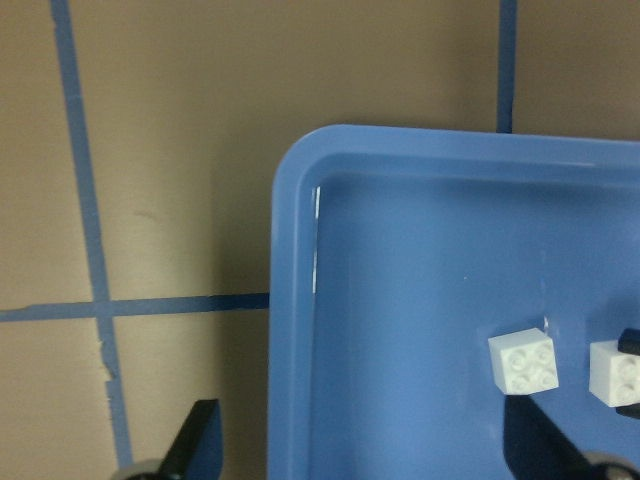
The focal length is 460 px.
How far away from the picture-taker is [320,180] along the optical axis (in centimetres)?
26.1

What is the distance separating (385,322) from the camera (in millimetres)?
285

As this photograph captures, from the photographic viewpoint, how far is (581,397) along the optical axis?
0.302 meters

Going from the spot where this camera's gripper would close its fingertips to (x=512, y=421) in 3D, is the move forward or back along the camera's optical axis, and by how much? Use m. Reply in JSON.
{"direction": "back", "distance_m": 0.022}

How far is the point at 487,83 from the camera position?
0.864 feet

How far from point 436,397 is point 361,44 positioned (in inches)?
8.60

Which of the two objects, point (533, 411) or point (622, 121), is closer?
point (533, 411)

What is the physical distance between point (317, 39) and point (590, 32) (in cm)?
15.4

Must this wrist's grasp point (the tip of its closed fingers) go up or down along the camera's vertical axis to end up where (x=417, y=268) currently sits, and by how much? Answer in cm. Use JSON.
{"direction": "up", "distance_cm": 4.1}

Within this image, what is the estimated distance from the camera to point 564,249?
283 millimetres

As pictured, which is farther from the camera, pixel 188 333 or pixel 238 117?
pixel 188 333

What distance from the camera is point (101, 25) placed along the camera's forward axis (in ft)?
0.811

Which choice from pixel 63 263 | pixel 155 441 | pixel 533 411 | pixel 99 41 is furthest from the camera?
pixel 155 441

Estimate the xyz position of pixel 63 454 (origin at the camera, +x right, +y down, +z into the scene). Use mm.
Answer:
(-164, 135, 292)

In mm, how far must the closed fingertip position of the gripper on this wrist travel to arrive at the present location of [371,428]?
152

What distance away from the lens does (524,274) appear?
28.5cm

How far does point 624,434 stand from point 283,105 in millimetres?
308

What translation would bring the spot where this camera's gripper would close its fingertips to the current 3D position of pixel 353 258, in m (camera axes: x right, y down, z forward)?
(0.006, -0.048, 0.117)

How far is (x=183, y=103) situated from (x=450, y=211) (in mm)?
165

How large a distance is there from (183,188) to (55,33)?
104 millimetres

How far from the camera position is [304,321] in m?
0.267

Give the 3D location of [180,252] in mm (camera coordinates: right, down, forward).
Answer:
(-83, 6, 272)

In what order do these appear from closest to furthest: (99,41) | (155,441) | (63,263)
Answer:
(99,41) < (63,263) < (155,441)

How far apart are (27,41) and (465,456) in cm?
35.9

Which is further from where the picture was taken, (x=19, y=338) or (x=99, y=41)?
(x=19, y=338)

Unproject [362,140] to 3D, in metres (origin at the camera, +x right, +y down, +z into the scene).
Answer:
(0.020, -0.051, 0.235)

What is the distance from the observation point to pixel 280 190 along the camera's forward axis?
0.779 feet
